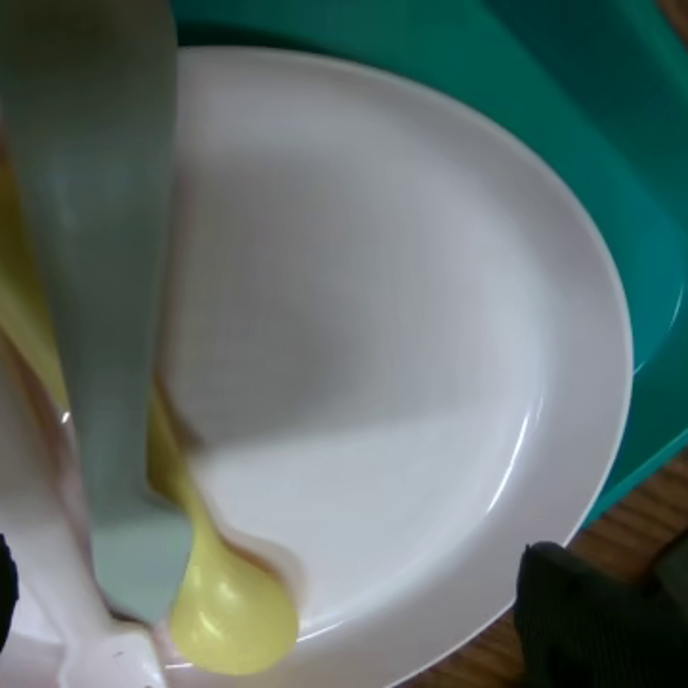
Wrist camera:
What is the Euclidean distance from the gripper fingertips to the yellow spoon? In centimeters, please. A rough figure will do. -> 8 centimeters
